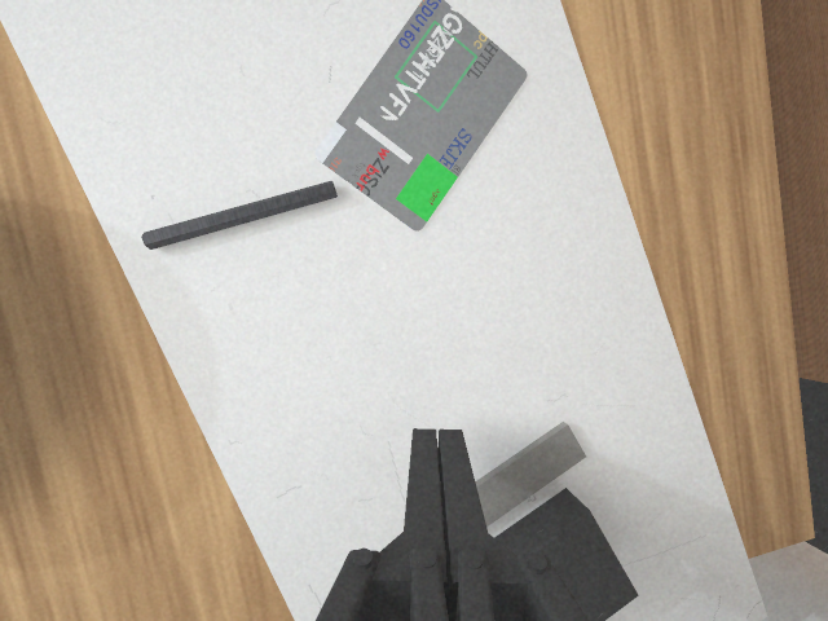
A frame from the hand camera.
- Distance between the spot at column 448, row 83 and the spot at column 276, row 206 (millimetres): 89
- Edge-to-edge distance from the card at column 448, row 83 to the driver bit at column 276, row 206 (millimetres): 5
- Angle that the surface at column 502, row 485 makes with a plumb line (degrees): 90
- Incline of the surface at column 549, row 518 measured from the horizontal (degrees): 90
